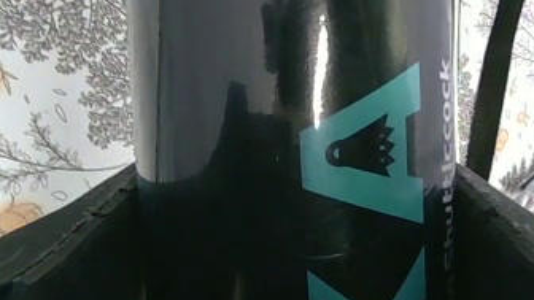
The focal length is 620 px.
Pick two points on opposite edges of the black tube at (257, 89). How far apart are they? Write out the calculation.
Physical size ≈ 5.7 cm
Edge pixels: (135, 93), (451, 83)
Size in the image = √((451 - 135)² + (93 - 83)²) = 316 px
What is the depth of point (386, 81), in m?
0.103
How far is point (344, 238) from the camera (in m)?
0.101
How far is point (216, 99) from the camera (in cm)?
10.0
